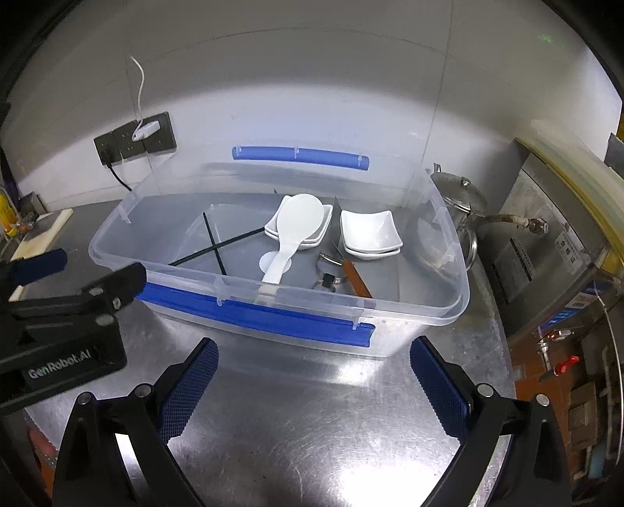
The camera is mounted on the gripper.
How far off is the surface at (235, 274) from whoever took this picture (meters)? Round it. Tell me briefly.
The surface at (235, 274) sits 0.33 meters from the camera.
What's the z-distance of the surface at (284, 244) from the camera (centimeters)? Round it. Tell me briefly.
The estimated depth of the surface at (284, 244) from the camera is 31 centimeters.
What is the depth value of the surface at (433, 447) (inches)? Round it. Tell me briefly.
From the lens, the surface at (433, 447) is about 8 inches away.
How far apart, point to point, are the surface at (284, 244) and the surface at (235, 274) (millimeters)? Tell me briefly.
Straight-line distance, the surface at (284, 244) to the surface at (235, 274): 84 millimeters.
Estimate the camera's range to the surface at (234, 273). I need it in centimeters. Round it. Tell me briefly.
Seen from the camera, the surface at (234, 273) lies at a depth of 33 centimeters.
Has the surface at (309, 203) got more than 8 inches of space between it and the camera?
yes
